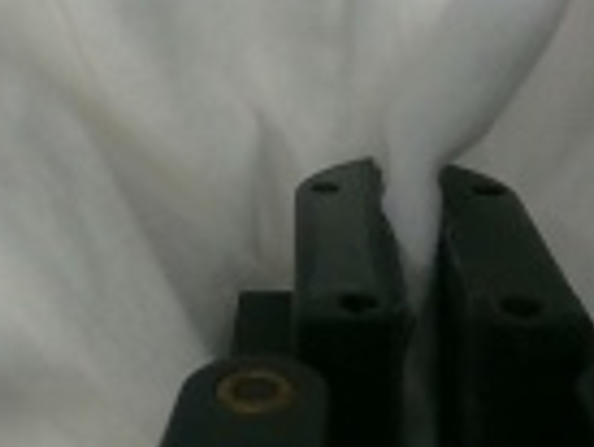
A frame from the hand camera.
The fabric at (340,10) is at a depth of five inches.
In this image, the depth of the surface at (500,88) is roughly four inches.
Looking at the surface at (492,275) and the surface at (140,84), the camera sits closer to the surface at (492,275).
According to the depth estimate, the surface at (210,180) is five inches from the camera.
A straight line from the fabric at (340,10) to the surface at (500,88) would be one inch long.
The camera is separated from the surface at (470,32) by five inches.
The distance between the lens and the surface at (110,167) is five inches.
